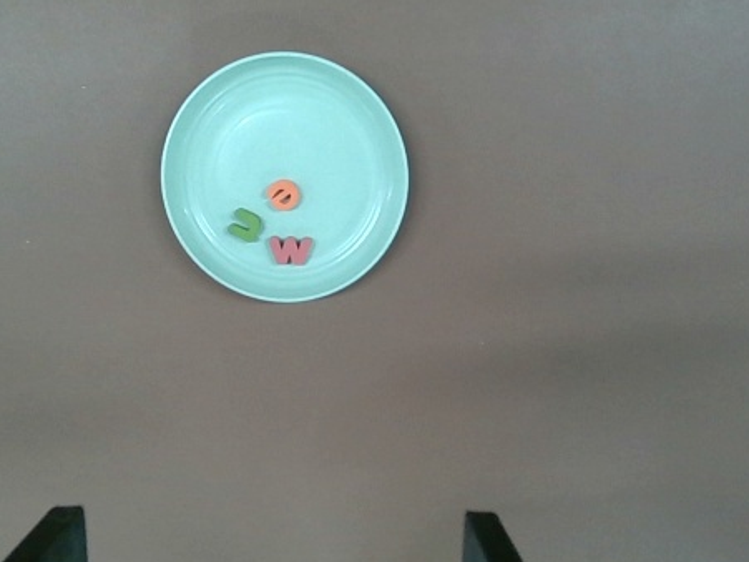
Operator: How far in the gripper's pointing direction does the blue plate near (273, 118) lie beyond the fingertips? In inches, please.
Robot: about 15.0 inches
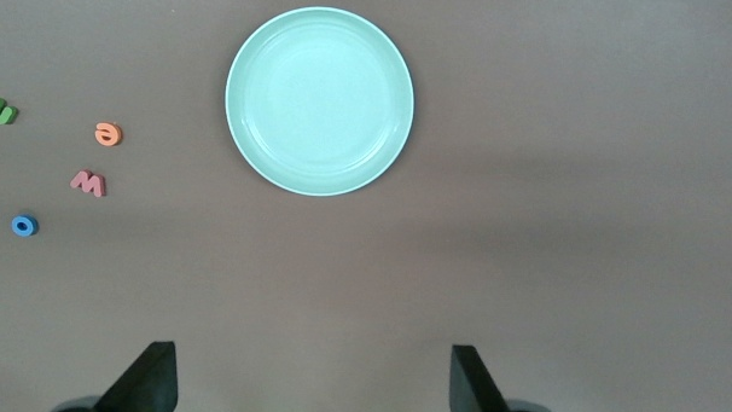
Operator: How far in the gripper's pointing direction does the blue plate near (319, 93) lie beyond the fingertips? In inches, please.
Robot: about 14.3 inches
